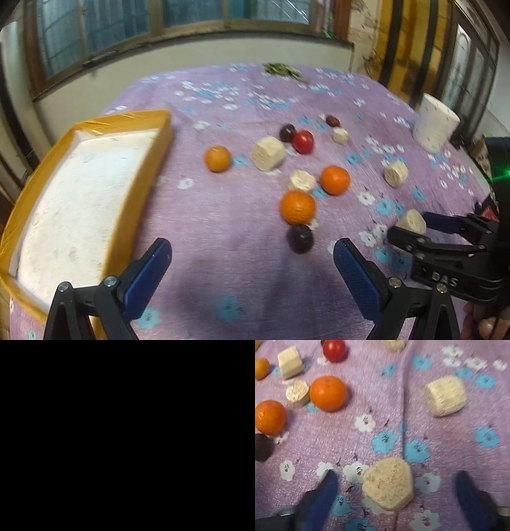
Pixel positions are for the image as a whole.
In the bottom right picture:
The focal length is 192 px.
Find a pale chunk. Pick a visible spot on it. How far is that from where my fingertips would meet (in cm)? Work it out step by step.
Where the fingertips would meet: pixel (396, 474), depth ~ 12.9 cm
Pale chunk: pixel (388, 483), depth ~ 10.5 cm
Forward = object depth - fingertip depth = 10.5 - 12.9 = -2.4 cm
Right of the fingertips ~ -0.5 cm
Down from the fingertips ~ -0.1 cm
Distance = sqrt(forward**2 + right**2 + down**2) = sqrt((-2.4)**2 + (-0.5)**2 + (-0.1)**2) = 2.5 cm
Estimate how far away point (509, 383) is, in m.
0.191
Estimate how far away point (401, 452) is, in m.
0.149
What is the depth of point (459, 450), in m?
0.149
